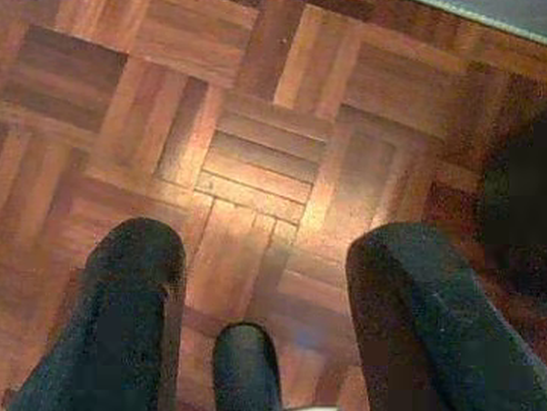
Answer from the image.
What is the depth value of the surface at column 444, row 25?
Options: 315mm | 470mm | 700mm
700mm
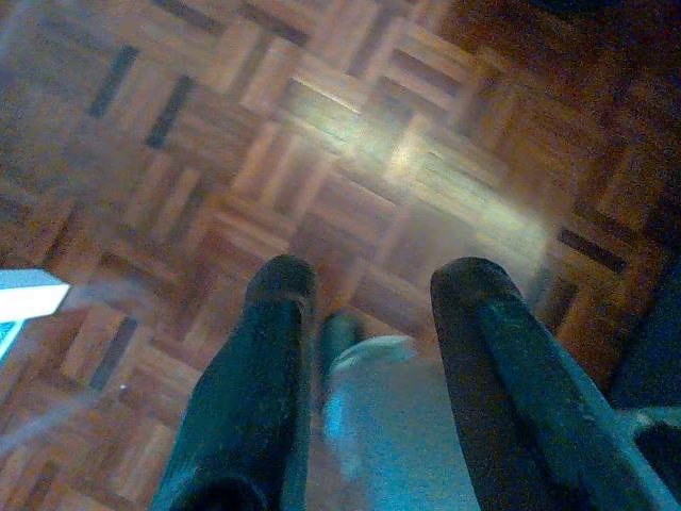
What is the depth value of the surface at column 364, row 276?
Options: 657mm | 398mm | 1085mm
657mm
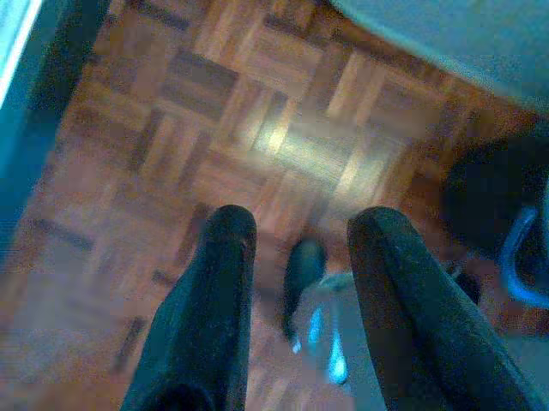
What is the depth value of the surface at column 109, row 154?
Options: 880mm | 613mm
613mm
